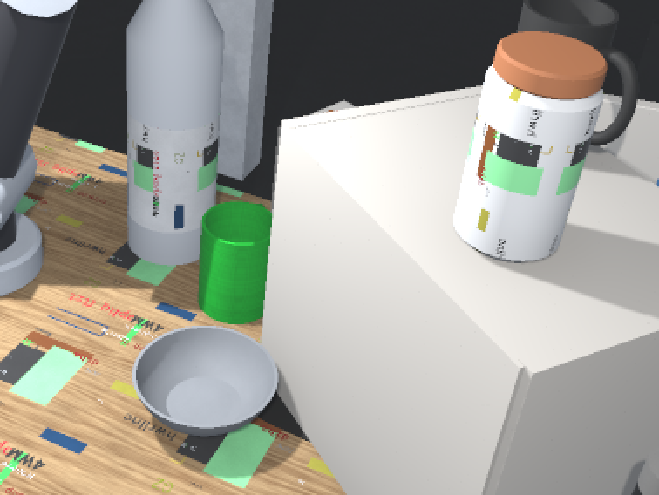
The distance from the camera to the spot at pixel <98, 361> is 84 cm.
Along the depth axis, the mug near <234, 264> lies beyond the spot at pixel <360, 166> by 18 cm.
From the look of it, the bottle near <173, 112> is 86 cm from the camera.
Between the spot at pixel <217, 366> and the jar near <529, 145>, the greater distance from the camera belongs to the spot at pixel <217, 366>.
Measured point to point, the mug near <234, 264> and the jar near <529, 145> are 37 cm apart.
